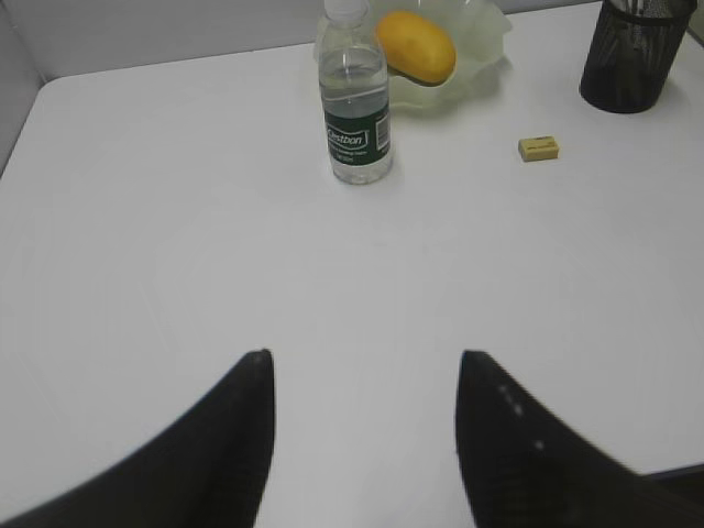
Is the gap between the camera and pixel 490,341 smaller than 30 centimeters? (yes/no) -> no
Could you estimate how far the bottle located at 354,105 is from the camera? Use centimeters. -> 45.0 centimeters
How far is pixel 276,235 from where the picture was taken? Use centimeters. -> 47.7 centimeters
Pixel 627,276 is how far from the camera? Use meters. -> 0.421 meters
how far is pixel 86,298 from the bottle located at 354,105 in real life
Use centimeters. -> 27.2 centimeters
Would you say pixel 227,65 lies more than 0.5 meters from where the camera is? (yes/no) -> yes
